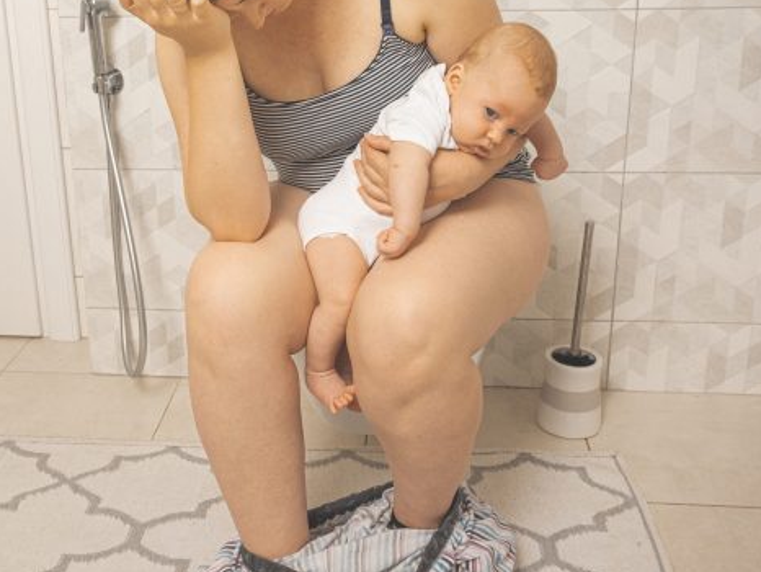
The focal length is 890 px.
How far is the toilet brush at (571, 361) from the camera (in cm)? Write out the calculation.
Edge pixels: (588, 220), (581, 439)
Physical span across the view ~ 39.2 cm
Span in pixels = sqrt((588 - 581)**2 + (439 - 220)**2) = 219 px
Depth = focal length * physical span / span in pixels = 890 * 39.2 / 219 = 159.3 cm
